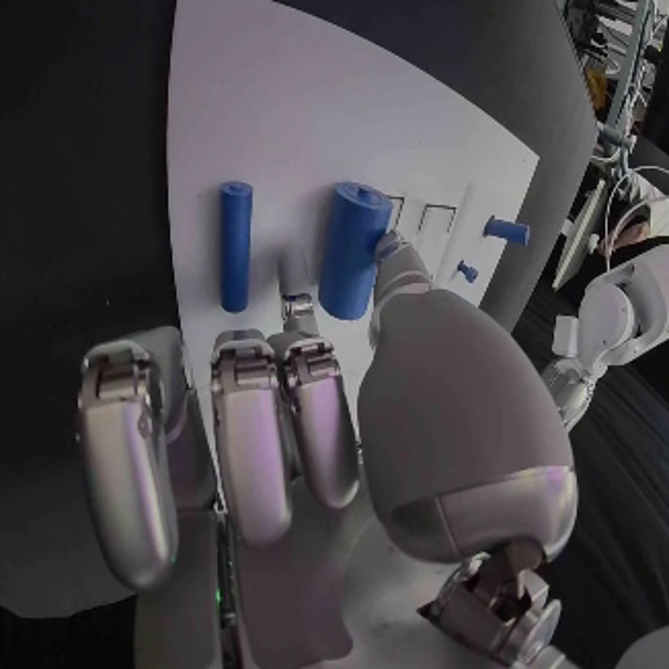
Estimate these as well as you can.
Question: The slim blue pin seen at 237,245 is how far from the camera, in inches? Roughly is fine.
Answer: Looks like 5 in.

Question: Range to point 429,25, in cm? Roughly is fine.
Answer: It's roughly 11 cm from the lens.

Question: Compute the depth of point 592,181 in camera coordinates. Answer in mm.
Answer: 1104 mm from the camera.

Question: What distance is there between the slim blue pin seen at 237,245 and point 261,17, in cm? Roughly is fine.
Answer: My estimate is 8 cm.

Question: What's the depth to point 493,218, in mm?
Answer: Close to 254 mm.

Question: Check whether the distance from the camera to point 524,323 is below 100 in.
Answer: Yes

